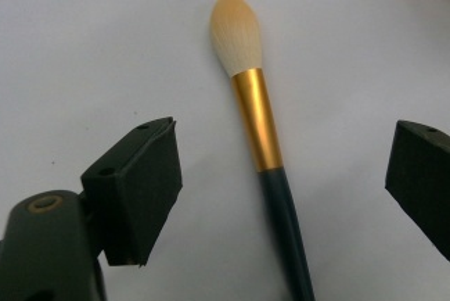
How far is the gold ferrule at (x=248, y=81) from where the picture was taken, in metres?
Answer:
0.138 m.
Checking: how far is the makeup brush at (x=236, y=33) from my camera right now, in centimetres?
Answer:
13.8 cm.
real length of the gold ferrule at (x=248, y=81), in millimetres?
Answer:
46 mm.
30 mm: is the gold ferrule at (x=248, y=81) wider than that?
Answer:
No.
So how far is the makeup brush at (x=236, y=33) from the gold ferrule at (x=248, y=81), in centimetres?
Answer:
2.2 cm.
